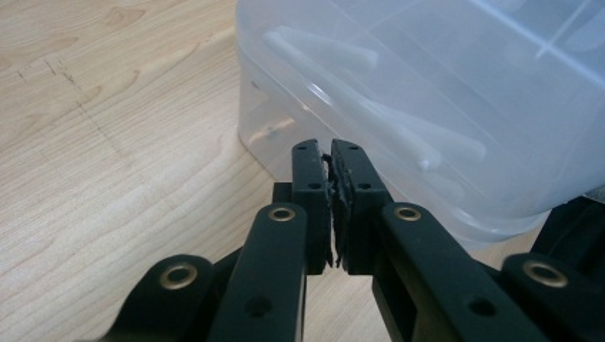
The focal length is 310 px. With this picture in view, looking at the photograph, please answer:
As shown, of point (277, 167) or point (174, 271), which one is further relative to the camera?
point (277, 167)

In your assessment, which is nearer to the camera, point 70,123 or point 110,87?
point 70,123

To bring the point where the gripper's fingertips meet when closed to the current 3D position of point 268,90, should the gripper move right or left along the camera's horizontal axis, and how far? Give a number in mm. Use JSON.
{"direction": "left", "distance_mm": 24}

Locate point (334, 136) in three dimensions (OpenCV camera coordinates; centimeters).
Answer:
(1.7, -1.8, 16.2)

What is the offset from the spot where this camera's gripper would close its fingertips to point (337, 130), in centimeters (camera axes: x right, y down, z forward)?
(1.3, -1.6, 5.2)

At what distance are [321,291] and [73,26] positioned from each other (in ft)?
1.03

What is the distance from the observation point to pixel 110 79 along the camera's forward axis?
0.26 m

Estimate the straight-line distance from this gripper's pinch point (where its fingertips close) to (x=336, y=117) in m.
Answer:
0.06

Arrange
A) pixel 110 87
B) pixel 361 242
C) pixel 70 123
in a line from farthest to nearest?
pixel 110 87, pixel 70 123, pixel 361 242

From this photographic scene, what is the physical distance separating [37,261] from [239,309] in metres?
0.22

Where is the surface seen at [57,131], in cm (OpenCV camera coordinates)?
(-18.5, -3.0, 23.2)

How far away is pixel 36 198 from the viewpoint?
210mm

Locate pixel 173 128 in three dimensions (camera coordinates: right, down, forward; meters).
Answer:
(-0.106, -0.035, 0.255)

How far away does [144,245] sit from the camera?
0.21 metres

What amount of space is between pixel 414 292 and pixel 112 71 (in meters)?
0.30

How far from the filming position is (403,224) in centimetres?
7.1

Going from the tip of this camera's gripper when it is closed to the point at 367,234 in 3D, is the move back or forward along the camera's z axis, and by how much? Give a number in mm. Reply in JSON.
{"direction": "back", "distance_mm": 22}

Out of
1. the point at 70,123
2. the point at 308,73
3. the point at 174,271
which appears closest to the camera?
the point at 174,271

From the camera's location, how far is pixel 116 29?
285 millimetres

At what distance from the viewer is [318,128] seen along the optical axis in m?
0.17

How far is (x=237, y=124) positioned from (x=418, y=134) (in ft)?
0.56

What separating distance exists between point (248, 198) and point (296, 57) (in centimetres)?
12.2

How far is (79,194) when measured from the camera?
21.7 cm

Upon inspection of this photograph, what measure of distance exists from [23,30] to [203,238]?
0.788 feet

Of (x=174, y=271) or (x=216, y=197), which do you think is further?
(x=216, y=197)

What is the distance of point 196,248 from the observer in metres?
0.22

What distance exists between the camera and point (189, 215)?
0.745 feet
